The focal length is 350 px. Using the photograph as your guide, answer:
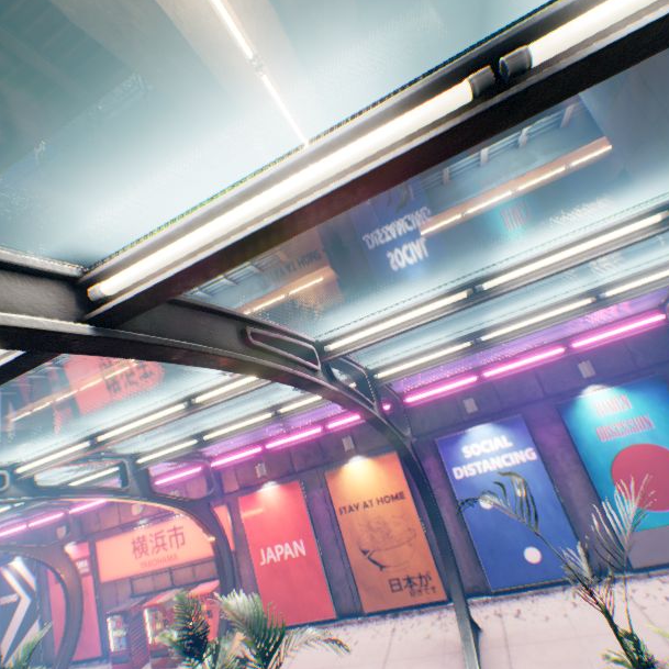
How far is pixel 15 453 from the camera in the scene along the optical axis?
91.9ft

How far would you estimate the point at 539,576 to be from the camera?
9.57m

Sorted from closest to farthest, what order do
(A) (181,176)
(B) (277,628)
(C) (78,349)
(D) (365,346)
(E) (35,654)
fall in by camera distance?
(C) (78,349), (D) (365,346), (B) (277,628), (A) (181,176), (E) (35,654)

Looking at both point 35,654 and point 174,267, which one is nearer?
point 174,267

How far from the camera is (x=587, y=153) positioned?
1592 centimetres

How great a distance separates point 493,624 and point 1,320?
11.8 m

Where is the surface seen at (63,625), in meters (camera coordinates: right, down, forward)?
(-11.50, 12.35, 14.70)

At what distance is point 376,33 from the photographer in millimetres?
9871

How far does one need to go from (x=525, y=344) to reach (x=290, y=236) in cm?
1076

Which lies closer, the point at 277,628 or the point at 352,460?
the point at 277,628

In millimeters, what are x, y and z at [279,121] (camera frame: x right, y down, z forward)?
(-1212, -4687, 7792)

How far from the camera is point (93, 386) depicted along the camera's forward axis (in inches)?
987

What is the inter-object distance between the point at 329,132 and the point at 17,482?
1030 cm

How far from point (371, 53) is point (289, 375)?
10.4 metres

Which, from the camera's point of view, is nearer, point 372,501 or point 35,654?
point 372,501

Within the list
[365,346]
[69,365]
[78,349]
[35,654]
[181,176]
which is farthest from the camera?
[69,365]

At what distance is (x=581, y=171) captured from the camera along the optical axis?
19.8m

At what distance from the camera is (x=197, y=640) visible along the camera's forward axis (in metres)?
6.08

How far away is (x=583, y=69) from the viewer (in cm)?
135

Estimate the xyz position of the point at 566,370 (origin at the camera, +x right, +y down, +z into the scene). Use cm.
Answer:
(670, 106, 1019)

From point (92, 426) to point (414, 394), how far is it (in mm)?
47135

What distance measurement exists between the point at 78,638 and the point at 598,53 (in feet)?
65.3

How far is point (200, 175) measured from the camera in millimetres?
12615
